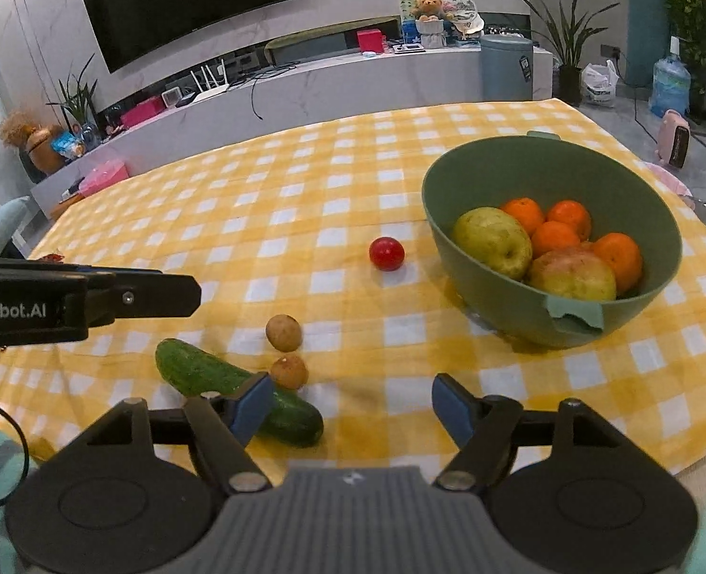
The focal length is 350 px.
How far away does the green bowl near (548, 188) sit from the point where this was shot?
(A) 29.3 centimeters
(B) 17.4 centimeters
A
the depth at the surface at (301, 428)?
(A) 19.6 centimeters
(B) 42.3 centimeters
A
Determine the distance from the green bowl near (548, 188) to the surface at (301, 428).
(A) 43.1 centimeters
(B) 20.2 centimeters
(C) 29.5 centimeters
C
Range to the counter near (263, 202)?
(A) 105.1 centimeters
(B) 43.2 centimeters
(C) 67.4 centimeters
B
Would you say the surface at (424, 152) or the surface at (194, 17) is farther from the camera?
(A) the surface at (194, 17)
(B) the surface at (424, 152)
A
distance from camera to the surface at (454, 70)?
(A) 68.6 centimeters
(B) 147.7 centimeters
(C) 685.4 centimeters
(D) 318.2 centimeters
B
